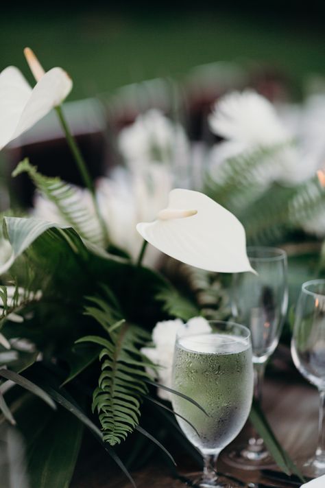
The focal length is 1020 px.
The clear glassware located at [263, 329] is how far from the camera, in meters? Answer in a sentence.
The clear glassware located at [263, 329] lies at roughly 0.978 m from the camera.

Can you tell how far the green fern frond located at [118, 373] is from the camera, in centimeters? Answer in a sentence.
The green fern frond located at [118, 373] appears at a camera distance of 88.1 cm.

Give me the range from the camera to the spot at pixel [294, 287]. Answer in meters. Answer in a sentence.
The z-distance from the camera to the spot at pixel [294, 287] is 1.090 m.

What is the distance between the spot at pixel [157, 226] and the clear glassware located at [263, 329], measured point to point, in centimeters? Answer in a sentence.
From the spot at pixel [157, 226] to the clear glassware located at [263, 329] it is 18.0 cm.

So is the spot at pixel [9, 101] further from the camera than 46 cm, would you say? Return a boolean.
True

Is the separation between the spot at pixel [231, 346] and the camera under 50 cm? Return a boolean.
False

